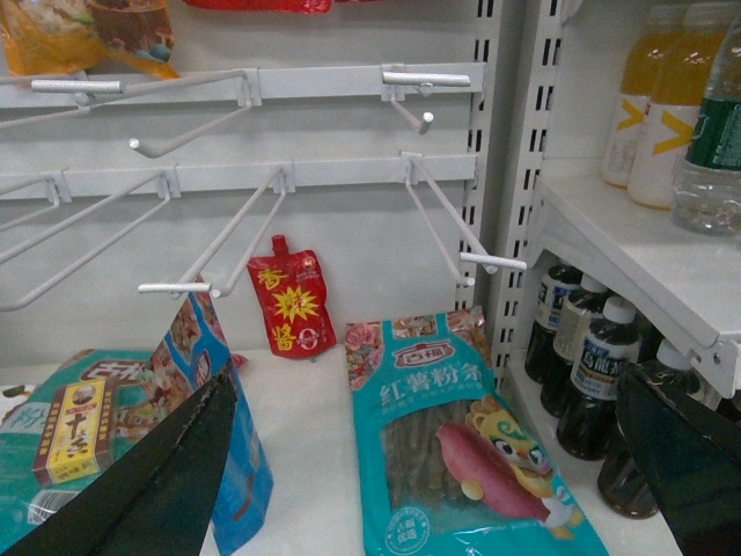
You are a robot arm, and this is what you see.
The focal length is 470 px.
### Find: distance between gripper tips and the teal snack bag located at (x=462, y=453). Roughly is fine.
Around 38 cm, I'd say.

